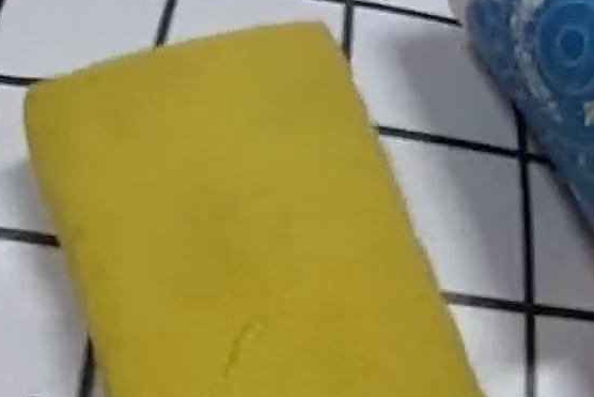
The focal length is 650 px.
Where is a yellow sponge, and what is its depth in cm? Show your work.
Pixel: (252, 303)
Endpoints: (94, 354), (430, 261)
Span in the image = √((430 − 94)² + (354 − 261)²) = 349 px
True span ≈ 6.4 cm
Depth = focal length × true span ÷ span in the image = 650 × 6.4 ÷ 349 = 11.9 cm
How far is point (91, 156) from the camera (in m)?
0.122
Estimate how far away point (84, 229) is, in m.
0.118
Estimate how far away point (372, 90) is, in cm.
16.2
